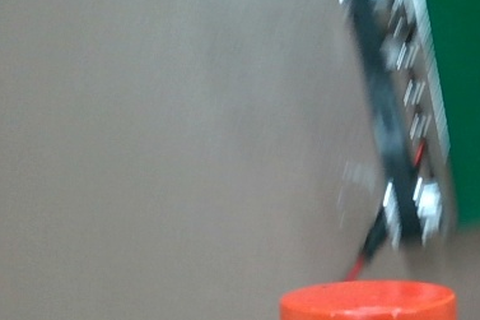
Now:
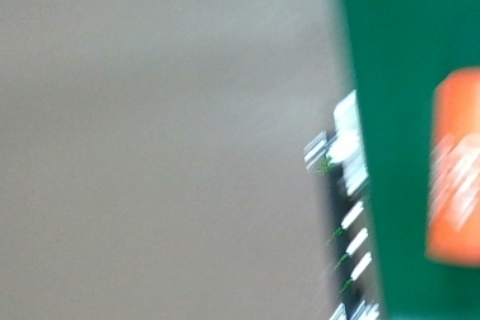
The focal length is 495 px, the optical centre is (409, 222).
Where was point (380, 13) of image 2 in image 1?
out of view
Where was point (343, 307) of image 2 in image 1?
[398, 183]
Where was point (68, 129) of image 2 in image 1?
out of view
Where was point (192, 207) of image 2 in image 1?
[168, 89]
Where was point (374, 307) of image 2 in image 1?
[438, 182]
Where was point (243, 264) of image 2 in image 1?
[240, 164]
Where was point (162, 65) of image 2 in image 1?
out of view
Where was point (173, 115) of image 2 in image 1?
out of view
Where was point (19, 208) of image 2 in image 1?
out of view
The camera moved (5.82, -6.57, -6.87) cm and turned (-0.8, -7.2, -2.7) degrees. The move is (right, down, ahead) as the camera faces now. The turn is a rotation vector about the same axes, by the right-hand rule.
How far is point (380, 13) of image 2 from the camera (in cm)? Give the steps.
Match in image 1: out of view, so can't triangulate
Estimated depth ≈ 24.9 cm
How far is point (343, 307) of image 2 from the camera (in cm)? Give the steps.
Match in image 1: (398, 183)
Lens distortion: small
Without the rotation = (398, 183) rotated by (0.8, 7.2, 2.7) degrees = (462, 177)
Shift in y = 177 - 307 = -130 px
Pixels from centre = 177 - 222 = -45 px
Depth = (focal length × move down - pixels from centre × move ahead) / shift = (495 × (-6.57) - (-45) × (-6.87)) / (-130) = (-3252.15 - 309.15) / (-130) = -3561.3 / (-130) = 27.4 cm
